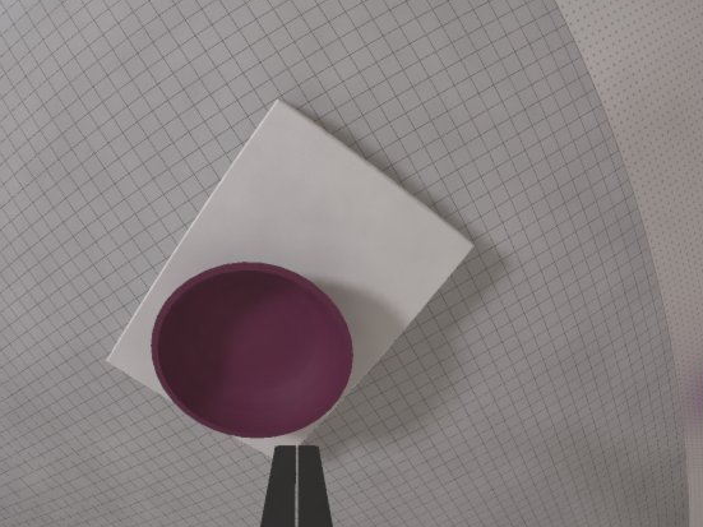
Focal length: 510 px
Question: Taking 500 mm as the threshold, is the point at (110, 217) beyond it from the camera?
Answer: no

Question: Taking 140 mm as the threshold, is the bowl at (251, 350) beyond it from the camera?
Answer: yes

Question: Taking 120 mm as the threshold, is the box at (311, 234) beyond it from the camera?
Answer: yes

Question: Taking 420 mm as the threshold, is the point at (143, 204) beyond it from the camera?
Answer: no

Question: Taking 130 mm as the threshold, is the point at (119, 504) beyond it from the camera?
Answer: yes

Question: Taking 100 mm as the threshold, is the point at (190, 107) beyond it from the camera?
Answer: yes

Question: How far back from the lens is the point at (197, 263) (mm)? A rough figure will do.
Answer: around 216 mm

